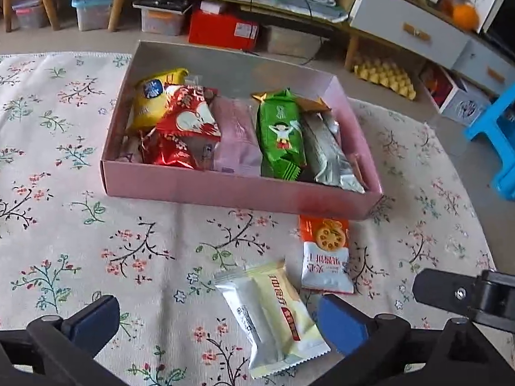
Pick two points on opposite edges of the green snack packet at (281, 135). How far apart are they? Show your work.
Real span: about 3.8 cm
Endpoints: (258, 138), (301, 133)
Span in the image = sqrt((301 - 258)^2 + (138 - 133)^2) = 43 px
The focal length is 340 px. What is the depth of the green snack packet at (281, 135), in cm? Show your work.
Depth = focal length * real span / span in the image = 340 * 3.8 / 43 = 30.0 cm
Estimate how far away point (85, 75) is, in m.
0.352
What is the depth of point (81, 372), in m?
0.067
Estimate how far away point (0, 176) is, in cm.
26.2
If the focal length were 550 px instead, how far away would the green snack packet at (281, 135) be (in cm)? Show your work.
Depth = focal length * real span / span in the image = 550 * 3.8 / 43 = 48.6 cm
